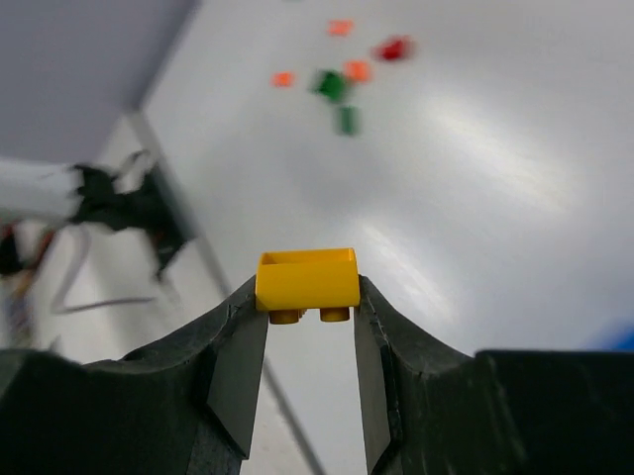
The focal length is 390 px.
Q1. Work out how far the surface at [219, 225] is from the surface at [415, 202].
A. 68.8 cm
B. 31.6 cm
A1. B

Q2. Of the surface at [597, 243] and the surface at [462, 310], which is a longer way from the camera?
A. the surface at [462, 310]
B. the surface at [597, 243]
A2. A

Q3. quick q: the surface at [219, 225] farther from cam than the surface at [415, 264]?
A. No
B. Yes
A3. B

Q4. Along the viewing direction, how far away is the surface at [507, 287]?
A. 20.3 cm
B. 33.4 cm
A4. B

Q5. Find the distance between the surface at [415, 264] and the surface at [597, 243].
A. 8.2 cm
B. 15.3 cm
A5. B

